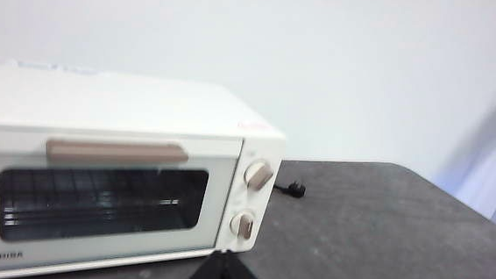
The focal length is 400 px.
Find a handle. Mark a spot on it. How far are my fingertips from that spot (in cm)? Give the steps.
Where the fingertips would meet: pixel (225, 278), depth ≈ 12.3 cm
Handle: pixel (59, 149), depth ≈ 35.8 cm
Ahead = object depth - fingertip depth = 35.8 - 12.3 = 23.5 cm
Right of the fingertips ≈ -14.7 cm
Down from the fingertips ≈ -6.0 cm
Distance = √(ahead² + right² + down²) = √(23.5² + (-14.7)² + (-6.0)²) = 28.4 cm
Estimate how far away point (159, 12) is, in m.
0.71
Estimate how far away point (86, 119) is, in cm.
39.8
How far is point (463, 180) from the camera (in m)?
1.39
